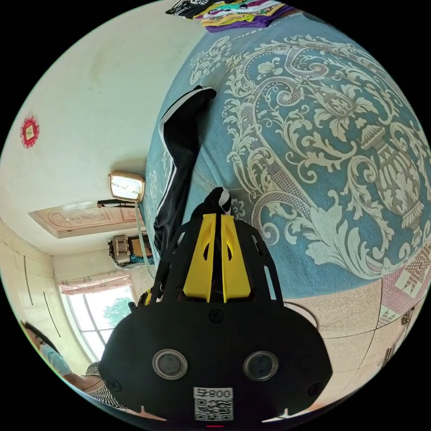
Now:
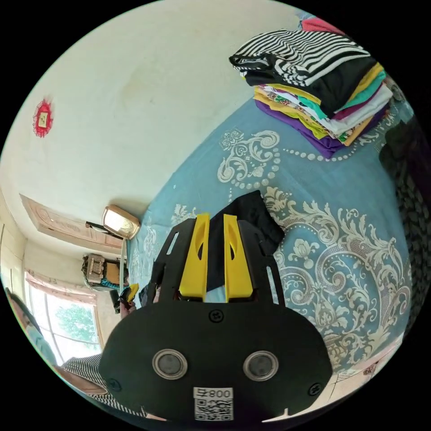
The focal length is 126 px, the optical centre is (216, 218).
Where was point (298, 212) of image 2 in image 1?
[251, 54]
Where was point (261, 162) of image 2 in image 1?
[218, 53]
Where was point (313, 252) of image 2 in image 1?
[275, 64]
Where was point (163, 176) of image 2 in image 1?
[151, 121]
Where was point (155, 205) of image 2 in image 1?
[151, 151]
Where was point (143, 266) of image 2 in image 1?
[153, 212]
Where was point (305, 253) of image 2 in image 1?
[268, 68]
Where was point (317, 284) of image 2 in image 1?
[296, 79]
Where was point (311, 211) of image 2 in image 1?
[261, 48]
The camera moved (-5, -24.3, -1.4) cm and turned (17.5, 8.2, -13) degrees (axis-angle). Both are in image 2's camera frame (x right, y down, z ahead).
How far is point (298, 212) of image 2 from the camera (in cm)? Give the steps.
Match in image 1: (251, 54)
Lens distortion: too large to triangulate
Depth ≈ 22.1 cm
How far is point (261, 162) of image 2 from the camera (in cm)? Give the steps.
Match in image 1: (218, 53)
Lens distortion: too large to triangulate
Depth ≈ 31.7 cm
